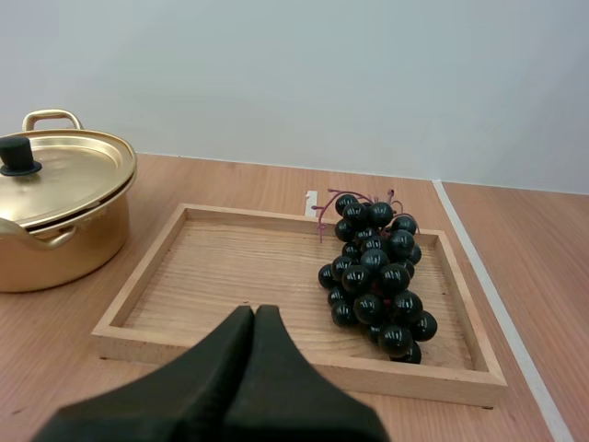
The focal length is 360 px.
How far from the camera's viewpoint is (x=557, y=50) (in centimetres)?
37.8

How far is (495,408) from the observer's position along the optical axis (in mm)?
227

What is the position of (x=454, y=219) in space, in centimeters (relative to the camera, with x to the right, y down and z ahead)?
(17.9, -0.6, 40.3)

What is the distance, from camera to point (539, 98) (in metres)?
0.408

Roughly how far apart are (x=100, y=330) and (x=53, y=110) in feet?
0.826

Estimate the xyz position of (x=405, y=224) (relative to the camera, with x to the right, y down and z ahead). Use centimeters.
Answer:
(9.2, 0.0, 30.2)

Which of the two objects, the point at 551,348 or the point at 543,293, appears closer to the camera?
the point at 551,348

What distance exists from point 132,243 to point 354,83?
29.9cm

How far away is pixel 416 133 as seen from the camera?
0.444 meters

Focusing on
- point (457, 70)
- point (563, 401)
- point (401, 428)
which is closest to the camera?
point (401, 428)

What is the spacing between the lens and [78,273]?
0.286m

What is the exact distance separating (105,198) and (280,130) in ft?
0.810

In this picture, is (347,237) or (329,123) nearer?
(347,237)

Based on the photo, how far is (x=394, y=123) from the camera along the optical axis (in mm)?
439

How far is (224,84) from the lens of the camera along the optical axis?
16.87 inches

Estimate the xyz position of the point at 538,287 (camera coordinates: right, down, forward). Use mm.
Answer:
(220, 57, 320)

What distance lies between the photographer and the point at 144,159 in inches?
18.77

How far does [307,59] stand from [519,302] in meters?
0.327

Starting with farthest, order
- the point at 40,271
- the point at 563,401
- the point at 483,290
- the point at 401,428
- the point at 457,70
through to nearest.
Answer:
the point at 457,70 → the point at 483,290 → the point at 40,271 → the point at 563,401 → the point at 401,428

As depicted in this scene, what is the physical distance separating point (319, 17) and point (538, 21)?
225 mm

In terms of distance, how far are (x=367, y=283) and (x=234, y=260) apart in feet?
0.413

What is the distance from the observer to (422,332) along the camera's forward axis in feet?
0.748
